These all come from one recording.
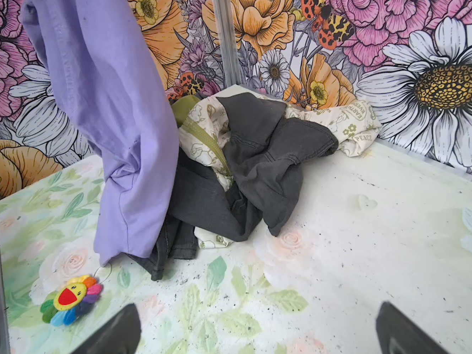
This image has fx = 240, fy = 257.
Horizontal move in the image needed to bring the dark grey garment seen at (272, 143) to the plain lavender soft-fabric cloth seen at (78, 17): left.
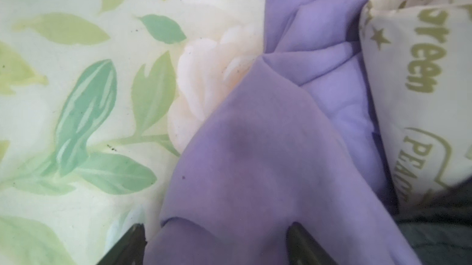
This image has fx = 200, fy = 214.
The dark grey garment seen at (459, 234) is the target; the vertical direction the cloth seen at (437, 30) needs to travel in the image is down.
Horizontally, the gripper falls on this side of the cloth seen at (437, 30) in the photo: left
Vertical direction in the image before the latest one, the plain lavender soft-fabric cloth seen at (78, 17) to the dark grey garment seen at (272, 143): down.
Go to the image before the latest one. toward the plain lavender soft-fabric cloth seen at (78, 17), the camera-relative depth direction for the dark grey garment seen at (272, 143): closer
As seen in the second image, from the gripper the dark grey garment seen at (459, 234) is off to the right.
